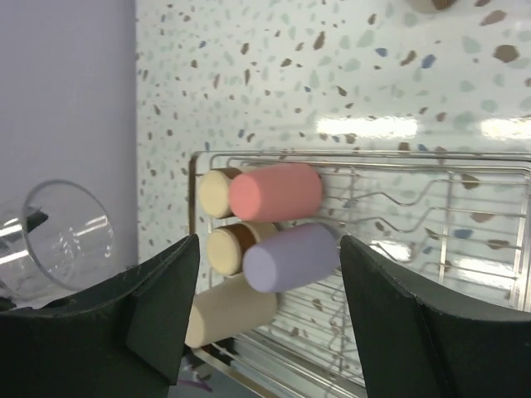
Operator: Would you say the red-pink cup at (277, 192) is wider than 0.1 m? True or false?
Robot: False.
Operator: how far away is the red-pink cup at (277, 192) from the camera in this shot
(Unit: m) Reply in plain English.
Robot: Looking through the camera, the red-pink cup at (277, 192) is about 0.366 m away.
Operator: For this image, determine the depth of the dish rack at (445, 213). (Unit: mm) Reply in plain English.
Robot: The dish rack at (445, 213) has a depth from the camera of 359 mm.
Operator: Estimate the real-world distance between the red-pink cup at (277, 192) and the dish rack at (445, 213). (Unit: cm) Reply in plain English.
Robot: The straight-line distance between the red-pink cup at (277, 192) and the dish rack at (445, 213) is 18.7 cm.
